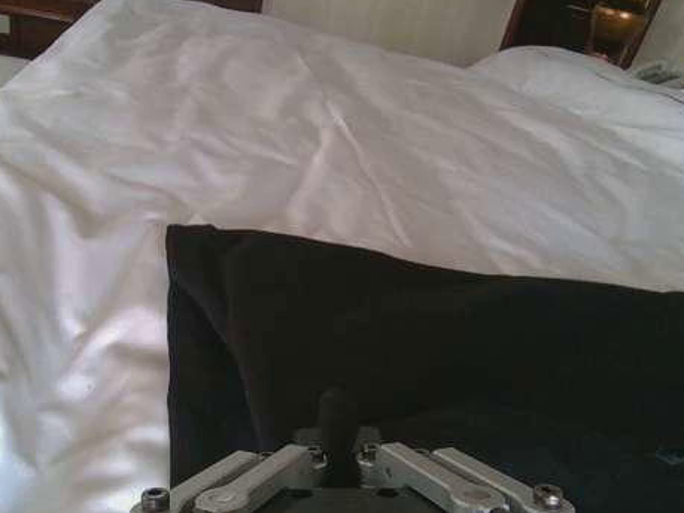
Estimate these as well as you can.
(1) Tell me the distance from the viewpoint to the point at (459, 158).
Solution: 77.7cm
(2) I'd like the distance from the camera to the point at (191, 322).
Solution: 32.5cm
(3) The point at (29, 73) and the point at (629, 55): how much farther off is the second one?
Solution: 189.8cm
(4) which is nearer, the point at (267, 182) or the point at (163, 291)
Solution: the point at (163, 291)
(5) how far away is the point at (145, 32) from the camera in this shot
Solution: 110.2cm
